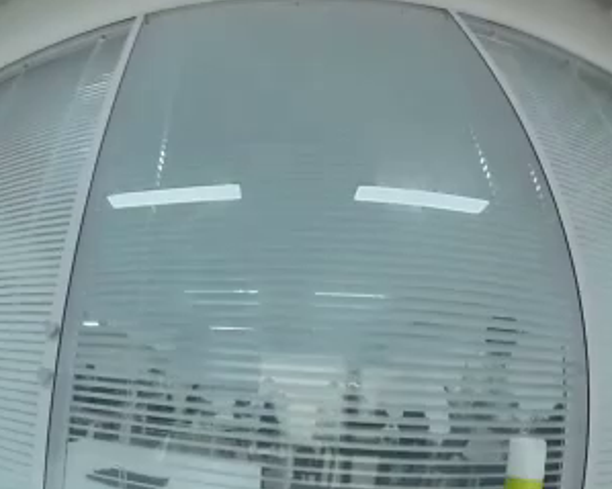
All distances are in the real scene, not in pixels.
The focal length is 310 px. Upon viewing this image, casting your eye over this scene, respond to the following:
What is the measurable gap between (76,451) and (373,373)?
551 millimetres

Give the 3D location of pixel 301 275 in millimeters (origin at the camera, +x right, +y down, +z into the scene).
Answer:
(-6, 53, 561)

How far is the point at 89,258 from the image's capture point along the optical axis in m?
0.54

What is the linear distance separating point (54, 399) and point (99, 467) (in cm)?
16.3

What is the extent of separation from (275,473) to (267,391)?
0.14m

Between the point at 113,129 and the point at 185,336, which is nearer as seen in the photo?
the point at 185,336

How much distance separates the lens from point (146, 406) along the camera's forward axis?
420 millimetres

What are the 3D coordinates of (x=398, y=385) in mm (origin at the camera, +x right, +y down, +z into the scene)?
(161, 216, 488)

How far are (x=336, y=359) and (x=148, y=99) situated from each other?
0.78m

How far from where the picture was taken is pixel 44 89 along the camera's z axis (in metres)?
0.83

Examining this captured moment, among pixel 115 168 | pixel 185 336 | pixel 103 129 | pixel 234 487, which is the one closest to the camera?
pixel 234 487

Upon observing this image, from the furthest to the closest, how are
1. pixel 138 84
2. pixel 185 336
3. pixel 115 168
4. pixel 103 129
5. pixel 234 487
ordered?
pixel 138 84 > pixel 103 129 > pixel 115 168 > pixel 185 336 > pixel 234 487

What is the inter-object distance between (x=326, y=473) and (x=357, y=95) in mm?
809

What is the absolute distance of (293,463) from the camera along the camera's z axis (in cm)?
41.0

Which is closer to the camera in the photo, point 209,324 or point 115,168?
point 209,324

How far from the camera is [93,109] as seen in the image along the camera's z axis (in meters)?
0.76

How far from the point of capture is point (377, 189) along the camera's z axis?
26.16 inches

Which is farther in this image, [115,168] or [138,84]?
[138,84]

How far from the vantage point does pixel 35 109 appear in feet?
2.56

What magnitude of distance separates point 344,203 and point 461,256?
0.24 meters

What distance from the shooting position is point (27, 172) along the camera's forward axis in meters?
0.65

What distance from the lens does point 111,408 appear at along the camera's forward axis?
40.7 centimetres

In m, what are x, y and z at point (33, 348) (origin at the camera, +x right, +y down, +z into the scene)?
(-0.528, 0.176, 0.427)
